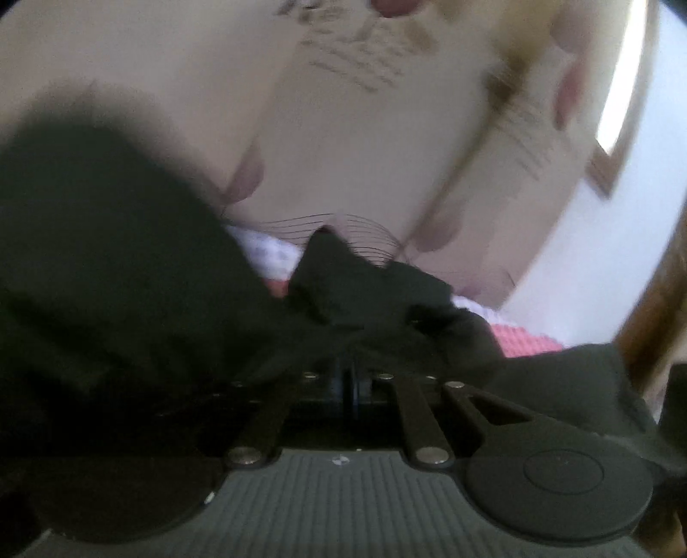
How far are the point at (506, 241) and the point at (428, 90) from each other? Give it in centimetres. 24.3 cm
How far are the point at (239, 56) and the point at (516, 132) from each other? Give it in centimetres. 33.0 cm
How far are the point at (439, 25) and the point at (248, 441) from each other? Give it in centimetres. 39.6 cm
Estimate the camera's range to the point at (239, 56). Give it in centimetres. 27.0 cm
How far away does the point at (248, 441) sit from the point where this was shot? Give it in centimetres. 6.2 cm
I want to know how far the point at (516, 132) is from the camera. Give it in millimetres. 305 mm
